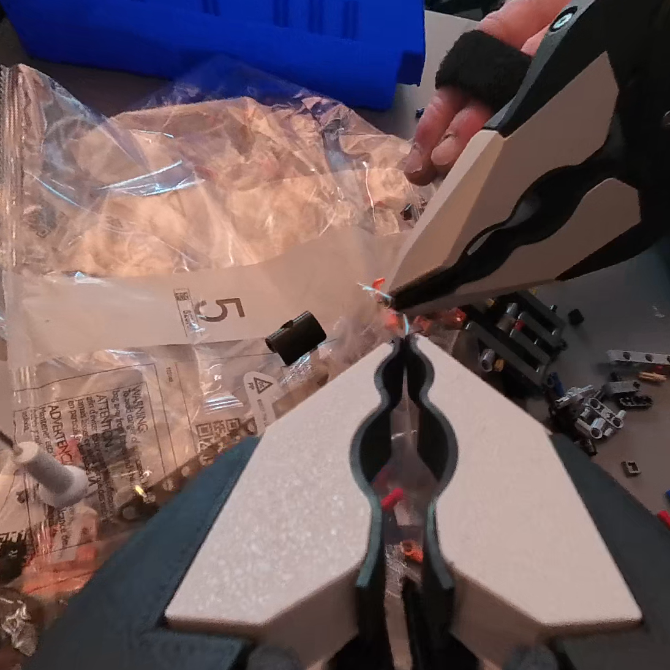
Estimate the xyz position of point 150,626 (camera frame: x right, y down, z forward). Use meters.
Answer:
(-0.023, 0.038, 0.063)

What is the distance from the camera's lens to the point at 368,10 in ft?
1.202

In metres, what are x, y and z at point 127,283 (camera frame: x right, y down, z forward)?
(-0.086, -0.020, 0.232)

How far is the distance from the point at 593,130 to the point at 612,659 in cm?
16.2

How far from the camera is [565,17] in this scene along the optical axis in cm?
15.3

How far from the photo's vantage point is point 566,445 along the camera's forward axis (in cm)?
8.5

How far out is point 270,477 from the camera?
0.085m

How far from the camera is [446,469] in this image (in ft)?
0.307

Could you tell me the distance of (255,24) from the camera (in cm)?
38.3

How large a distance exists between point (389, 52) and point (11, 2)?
248 millimetres

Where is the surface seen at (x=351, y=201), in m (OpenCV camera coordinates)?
(0.012, -0.064, 0.259)

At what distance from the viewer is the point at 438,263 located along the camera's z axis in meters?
0.169

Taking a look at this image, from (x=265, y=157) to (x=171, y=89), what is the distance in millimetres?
77

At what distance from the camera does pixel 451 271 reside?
172 millimetres

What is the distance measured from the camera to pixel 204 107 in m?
0.343
